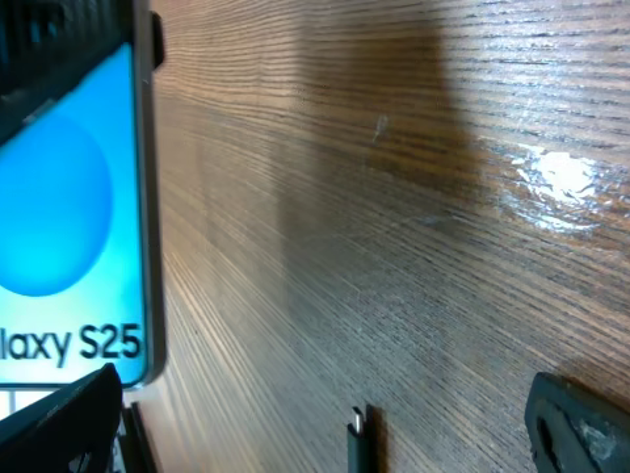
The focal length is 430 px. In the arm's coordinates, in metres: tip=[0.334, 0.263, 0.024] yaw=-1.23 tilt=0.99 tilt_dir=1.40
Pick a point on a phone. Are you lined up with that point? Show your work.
Phone: at (55, 306)
Where the gripper would land if lowered straight down: (447, 359)
Error right in the image ≈ -0.053 m
Error up in the image ≈ 0.016 m
Image right, in the arm's axes = (cos(yaw), sin(yaw)) = (cos(-1.23), sin(-1.23)) = (0.334, -0.942)
Image up, in the arm's axes = (-sin(yaw), cos(yaw)) = (0.942, 0.334)
Move = error right × image right + error up × image up = -0.053 × (0.334, -0.942) + 0.016 × (0.942, 0.334) = (-0.003, 0.055) m
Goal = tip + move = (0.334, 0.263) + (-0.003, 0.055) = (0.331, 0.318) m
Distance to move = √((-0.003)² + 0.055²) = 0.055 m
Lined up (within 0.02 m)? 0.055 ≥ 0.02, so no
